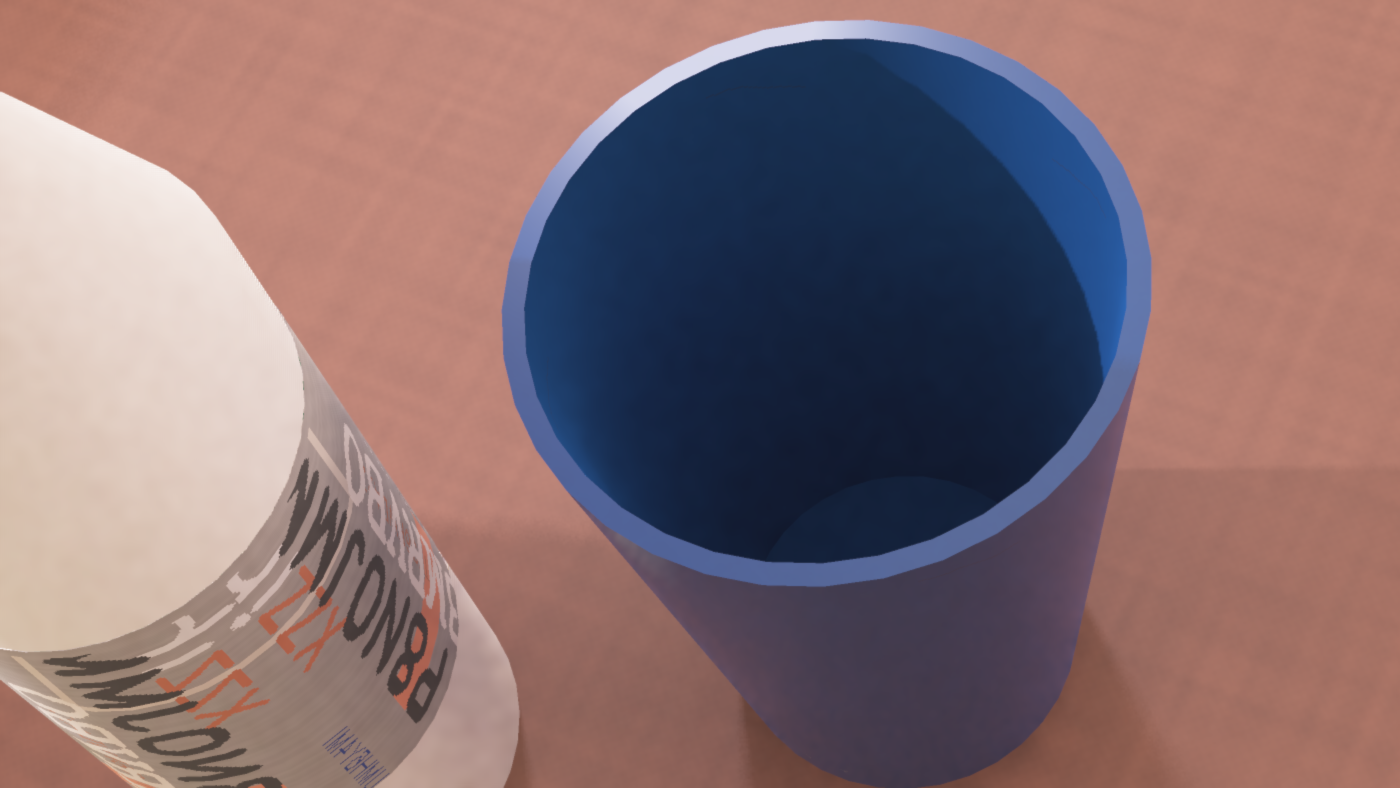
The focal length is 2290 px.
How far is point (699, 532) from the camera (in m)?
0.365
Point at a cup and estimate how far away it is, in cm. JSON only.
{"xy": [844, 376], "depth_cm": 37.3}
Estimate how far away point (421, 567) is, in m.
0.341
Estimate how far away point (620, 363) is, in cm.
33.0
